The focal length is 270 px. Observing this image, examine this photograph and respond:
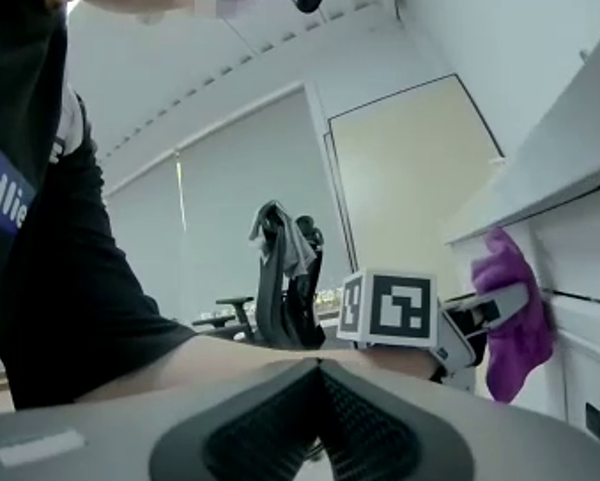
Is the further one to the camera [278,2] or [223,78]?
[223,78]

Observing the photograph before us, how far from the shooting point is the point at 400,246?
4.370ft

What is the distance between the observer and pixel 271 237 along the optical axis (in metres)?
1.294

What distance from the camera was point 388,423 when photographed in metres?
0.066

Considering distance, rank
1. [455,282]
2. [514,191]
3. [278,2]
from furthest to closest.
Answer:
1. [278,2]
2. [455,282]
3. [514,191]

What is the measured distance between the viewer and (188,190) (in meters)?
2.952

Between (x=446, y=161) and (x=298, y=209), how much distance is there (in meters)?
1.365

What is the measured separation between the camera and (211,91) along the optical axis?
261.6cm

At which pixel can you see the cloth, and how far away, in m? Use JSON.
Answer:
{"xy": [517, 324], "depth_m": 0.228}

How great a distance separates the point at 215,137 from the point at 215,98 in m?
0.427

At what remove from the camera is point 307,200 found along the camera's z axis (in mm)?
2348

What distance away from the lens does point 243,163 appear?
2654 millimetres

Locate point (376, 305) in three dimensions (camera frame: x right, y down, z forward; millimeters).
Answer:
(64, 55, 218)

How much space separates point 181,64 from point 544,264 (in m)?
2.981

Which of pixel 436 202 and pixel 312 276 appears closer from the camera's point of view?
pixel 436 202

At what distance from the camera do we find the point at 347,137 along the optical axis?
163.4cm

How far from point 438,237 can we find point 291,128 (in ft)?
5.879

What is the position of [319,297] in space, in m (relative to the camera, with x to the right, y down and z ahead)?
(0.163, 0.496, 2.276)
